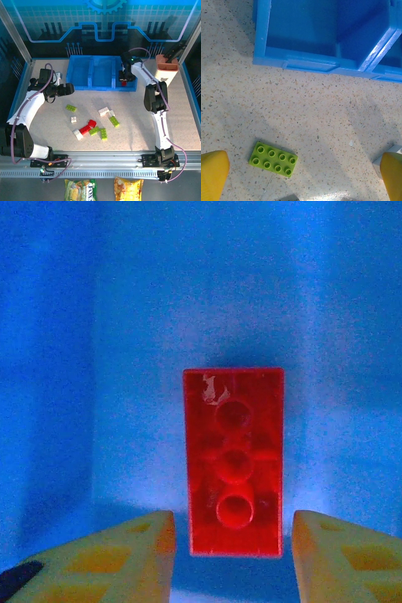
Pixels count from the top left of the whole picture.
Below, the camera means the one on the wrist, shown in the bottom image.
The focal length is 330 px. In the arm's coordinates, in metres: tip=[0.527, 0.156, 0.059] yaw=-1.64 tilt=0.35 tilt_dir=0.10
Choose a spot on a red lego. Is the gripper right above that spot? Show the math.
Red lego: at (233, 461)
Where the gripper would land: (236, 500)
Offset right in the picture ≈ 0.000 m
Offset up in the picture ≈ 0.013 m
Picture right, in the arm's axes = (cos(yaw), sin(yaw)) = (cos(-1.64), sin(-1.64)) = (-0.069, -0.998)
Picture up, in the arm's axes = (-sin(yaw), cos(yaw)) = (0.998, -0.069)
Move = offset right × picture right + offset up × picture up = 0.000 × (-0.069, -0.998) + 0.013 × (0.998, -0.069) = (0.013, -0.001) m
Goal = tip + move = (0.527, 0.156) + (0.013, -0.001) = (0.540, 0.155) m
Length of the move = √(0.013² + (-0.001)²) = 0.013 m
Lined up (within 0.02 m)? 0.013 < 0.02, so yes
